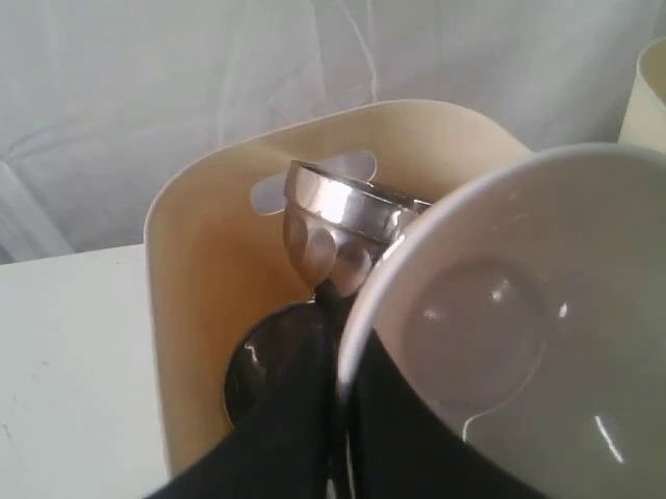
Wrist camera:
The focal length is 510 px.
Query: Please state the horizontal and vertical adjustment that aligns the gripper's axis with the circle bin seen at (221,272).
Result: Left by 6.5 cm; down by 5.7 cm
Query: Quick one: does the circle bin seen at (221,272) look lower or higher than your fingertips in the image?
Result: Higher
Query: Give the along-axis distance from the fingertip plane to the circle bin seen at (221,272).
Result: Roughly 16.7 cm
